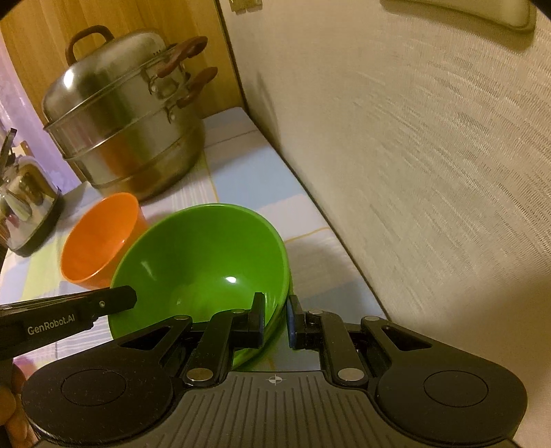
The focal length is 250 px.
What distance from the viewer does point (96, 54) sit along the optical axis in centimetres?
23.7

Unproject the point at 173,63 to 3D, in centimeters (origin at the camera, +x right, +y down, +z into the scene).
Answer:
(-12.7, -22.2, 25.6)

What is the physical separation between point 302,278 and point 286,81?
232mm

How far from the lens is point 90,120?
0.275 meters

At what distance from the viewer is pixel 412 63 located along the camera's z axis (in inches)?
3.55

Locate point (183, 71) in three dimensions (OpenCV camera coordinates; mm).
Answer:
(-144, -268, 338)

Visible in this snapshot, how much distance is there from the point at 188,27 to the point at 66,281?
57.3cm

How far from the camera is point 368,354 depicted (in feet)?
0.250

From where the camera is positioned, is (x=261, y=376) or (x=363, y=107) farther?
(x=363, y=107)

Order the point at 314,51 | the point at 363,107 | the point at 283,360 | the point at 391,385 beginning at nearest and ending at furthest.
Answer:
1. the point at 391,385
2. the point at 363,107
3. the point at 314,51
4. the point at 283,360

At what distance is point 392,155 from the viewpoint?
145 mm

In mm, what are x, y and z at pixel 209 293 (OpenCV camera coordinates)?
(-54, 48, 213)

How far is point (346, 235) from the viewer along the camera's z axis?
28.0 centimetres

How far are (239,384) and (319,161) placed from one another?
0.870 feet

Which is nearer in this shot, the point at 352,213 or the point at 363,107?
the point at 363,107

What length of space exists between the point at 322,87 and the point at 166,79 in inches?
9.71

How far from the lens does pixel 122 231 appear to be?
0.343m

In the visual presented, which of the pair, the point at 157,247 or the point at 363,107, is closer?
the point at 363,107

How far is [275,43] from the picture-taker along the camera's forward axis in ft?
0.790

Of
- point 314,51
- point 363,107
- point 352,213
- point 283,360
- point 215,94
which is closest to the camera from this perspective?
point 363,107

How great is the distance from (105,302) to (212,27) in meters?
0.581

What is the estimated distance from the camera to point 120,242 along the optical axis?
34.6 centimetres

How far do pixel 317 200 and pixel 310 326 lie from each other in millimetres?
264
